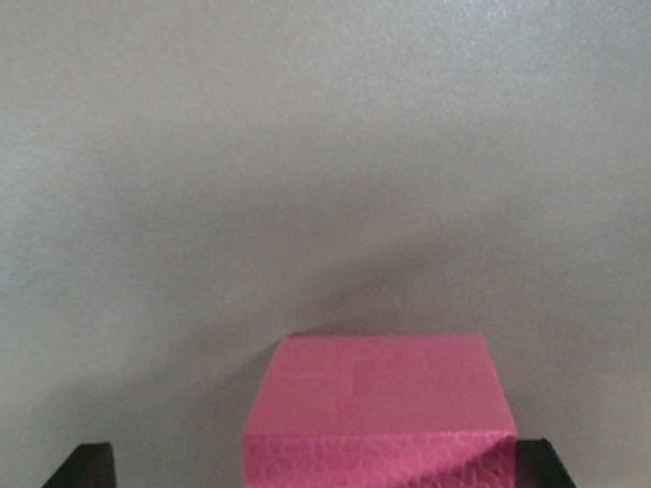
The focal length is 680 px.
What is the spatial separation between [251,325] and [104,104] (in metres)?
0.077

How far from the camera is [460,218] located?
19.5cm

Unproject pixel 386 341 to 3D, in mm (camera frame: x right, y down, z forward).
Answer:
(18, 28, 200)

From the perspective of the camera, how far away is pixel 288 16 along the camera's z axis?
18.6cm

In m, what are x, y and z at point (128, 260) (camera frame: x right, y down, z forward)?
(-0.058, 0.005, 0.205)

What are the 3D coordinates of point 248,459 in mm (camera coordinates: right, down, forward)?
(-16, 46, 149)

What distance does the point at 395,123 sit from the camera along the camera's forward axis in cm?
19.1

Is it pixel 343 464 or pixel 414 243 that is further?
pixel 414 243

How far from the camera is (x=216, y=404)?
21.3cm

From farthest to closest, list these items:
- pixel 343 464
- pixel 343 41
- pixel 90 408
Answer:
pixel 90 408 > pixel 343 41 > pixel 343 464

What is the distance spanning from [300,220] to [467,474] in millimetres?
86

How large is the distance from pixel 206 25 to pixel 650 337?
15.8cm

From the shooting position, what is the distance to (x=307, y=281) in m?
0.202

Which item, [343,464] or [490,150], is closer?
[343,464]

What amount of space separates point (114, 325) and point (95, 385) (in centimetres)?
2.0

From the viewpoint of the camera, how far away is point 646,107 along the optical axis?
0.184 m

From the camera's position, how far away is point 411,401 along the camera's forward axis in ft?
0.527

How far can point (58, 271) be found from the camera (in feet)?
0.680

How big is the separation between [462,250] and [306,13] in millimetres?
81

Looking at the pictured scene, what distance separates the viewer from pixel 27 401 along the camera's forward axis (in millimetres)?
217

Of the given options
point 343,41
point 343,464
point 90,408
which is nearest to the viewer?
point 343,464

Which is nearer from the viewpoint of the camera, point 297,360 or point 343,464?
point 343,464

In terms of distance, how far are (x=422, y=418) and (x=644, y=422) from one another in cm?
9.3
